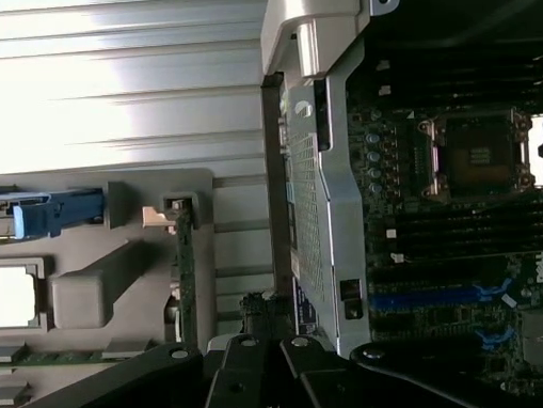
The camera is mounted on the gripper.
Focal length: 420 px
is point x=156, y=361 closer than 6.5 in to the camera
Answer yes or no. yes
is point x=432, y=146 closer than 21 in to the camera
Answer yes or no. yes
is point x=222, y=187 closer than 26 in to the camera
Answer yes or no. yes
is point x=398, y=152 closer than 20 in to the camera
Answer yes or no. yes
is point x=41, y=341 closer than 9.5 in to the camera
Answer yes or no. no
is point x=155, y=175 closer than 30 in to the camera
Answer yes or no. yes
